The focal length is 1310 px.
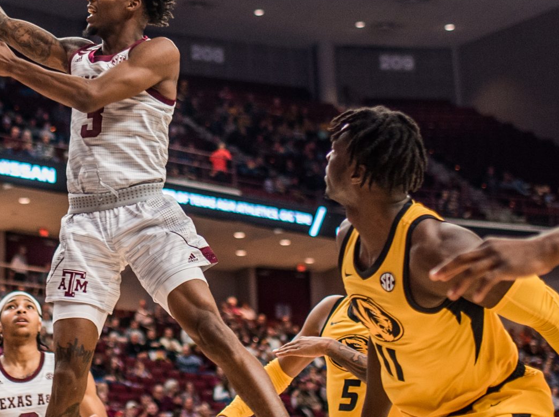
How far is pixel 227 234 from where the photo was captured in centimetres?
3151

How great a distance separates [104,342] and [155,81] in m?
15.8

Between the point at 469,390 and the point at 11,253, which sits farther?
the point at 11,253

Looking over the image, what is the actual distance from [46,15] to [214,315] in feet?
101

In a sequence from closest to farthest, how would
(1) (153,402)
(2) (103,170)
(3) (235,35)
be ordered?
(2) (103,170) → (1) (153,402) → (3) (235,35)

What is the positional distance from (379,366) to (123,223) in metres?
1.31

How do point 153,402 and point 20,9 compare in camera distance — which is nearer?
point 153,402

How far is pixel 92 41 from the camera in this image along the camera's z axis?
653cm

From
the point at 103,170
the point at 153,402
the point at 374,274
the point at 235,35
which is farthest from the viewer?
the point at 235,35

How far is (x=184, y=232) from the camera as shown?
5876mm

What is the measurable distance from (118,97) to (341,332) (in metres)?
1.78

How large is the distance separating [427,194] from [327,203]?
2705 mm

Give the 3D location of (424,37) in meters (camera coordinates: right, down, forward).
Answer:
(4.38, -5.17, 39.46)

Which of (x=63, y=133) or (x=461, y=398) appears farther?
(x=63, y=133)

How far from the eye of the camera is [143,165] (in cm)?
590

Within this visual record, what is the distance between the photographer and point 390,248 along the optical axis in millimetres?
4751

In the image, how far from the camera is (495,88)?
39.6 m

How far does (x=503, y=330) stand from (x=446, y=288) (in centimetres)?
74

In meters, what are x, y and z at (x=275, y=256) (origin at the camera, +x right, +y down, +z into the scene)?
(-0.09, 1.23, 34.10)

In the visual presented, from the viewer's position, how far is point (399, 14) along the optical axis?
122 feet

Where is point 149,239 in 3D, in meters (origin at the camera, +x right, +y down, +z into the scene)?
(-0.57, 0.13, 5.78)

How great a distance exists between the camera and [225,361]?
5.54 metres

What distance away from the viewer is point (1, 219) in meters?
30.7
